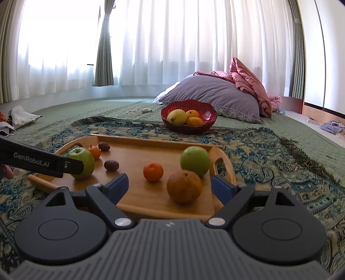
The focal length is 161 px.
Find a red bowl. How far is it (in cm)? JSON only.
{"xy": [210, 116], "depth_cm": 61.2}
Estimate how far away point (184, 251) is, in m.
0.042
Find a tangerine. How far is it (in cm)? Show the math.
Pixel: (153, 172)
Edges: (145, 179), (160, 164)
Size in pixels = sqrt((160 - 145)^2 + (179 - 164)^2) = 21 px
True size: about 3.6 cm
Distance from the camera = focal length * true size / size in pixels = 161 * 3.6 / 21 = 27.6 cm
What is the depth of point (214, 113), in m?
0.613
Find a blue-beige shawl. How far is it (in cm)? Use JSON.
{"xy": [269, 155], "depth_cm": 38.5}
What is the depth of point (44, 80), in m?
0.963
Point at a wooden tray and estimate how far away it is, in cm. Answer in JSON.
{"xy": [138, 150], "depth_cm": 39.4}
